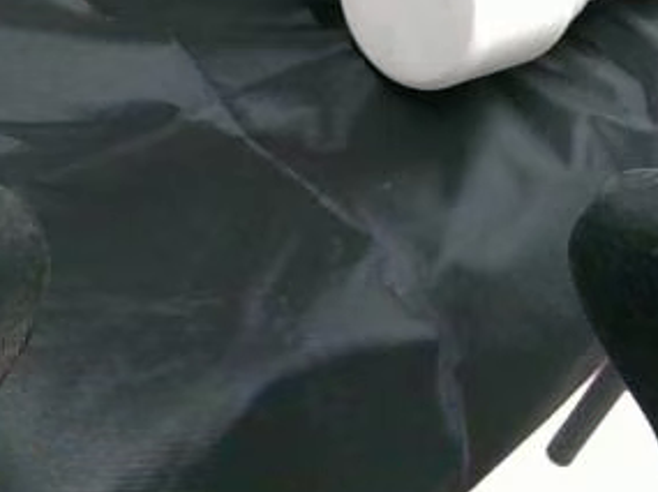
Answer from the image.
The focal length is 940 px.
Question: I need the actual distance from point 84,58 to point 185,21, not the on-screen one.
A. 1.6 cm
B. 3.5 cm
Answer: B.

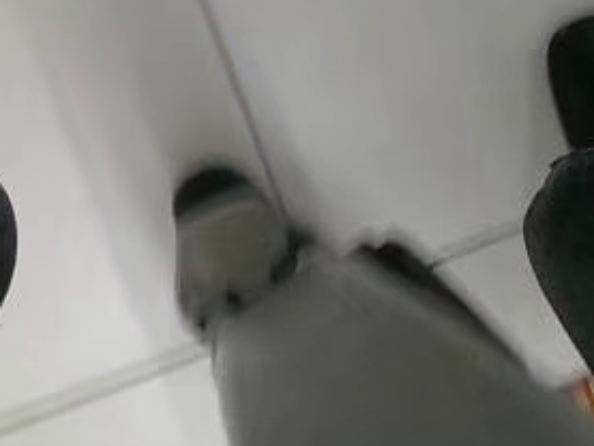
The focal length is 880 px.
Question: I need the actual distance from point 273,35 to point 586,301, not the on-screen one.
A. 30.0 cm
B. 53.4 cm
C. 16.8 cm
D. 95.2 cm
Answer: B.

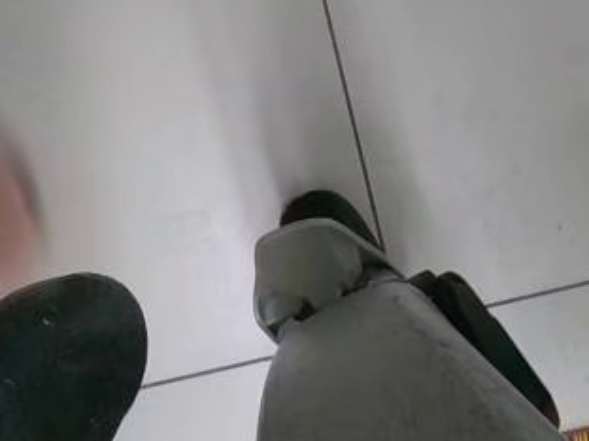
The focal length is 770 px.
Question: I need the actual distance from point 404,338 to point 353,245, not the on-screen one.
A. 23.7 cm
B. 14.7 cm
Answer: B.

